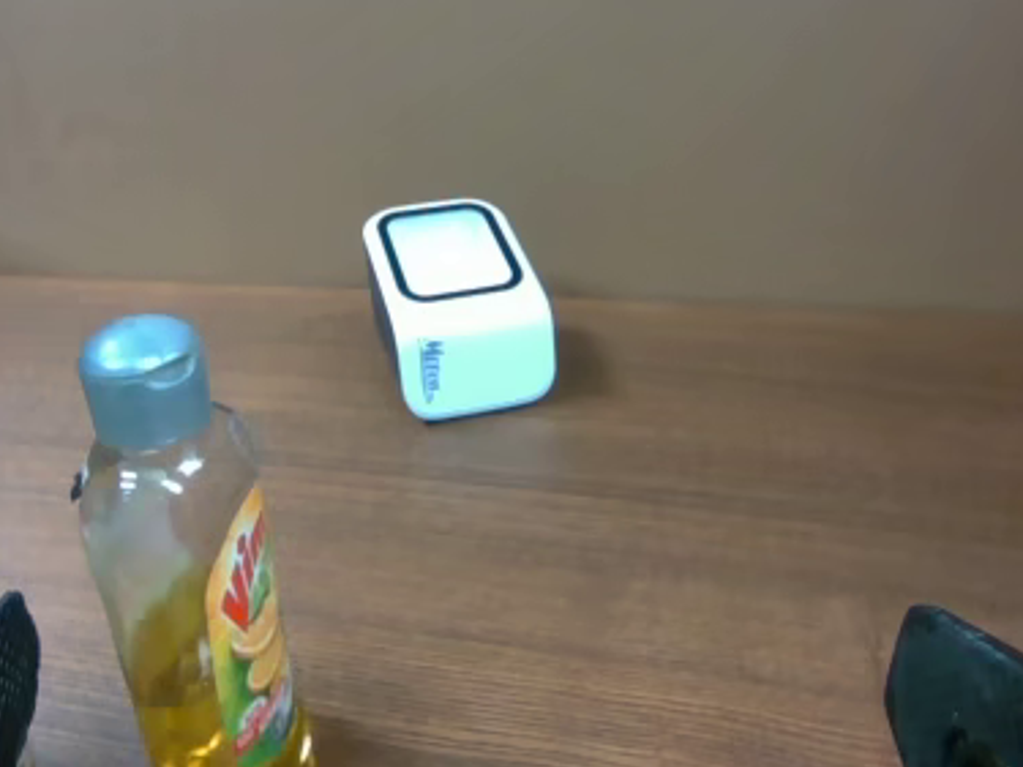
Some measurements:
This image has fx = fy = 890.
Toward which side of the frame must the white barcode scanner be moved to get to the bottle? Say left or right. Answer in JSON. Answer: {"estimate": "left"}
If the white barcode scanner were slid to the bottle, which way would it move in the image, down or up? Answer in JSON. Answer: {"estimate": "down"}
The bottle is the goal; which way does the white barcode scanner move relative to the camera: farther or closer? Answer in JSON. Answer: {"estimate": "closer"}
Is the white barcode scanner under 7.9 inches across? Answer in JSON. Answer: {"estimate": true}
